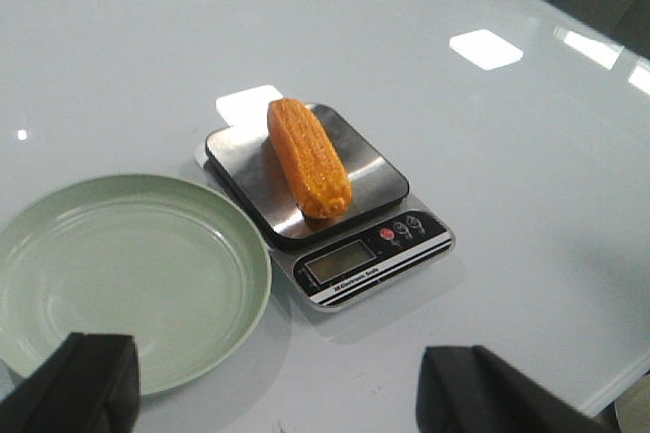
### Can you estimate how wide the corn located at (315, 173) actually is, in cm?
4.4 centimeters

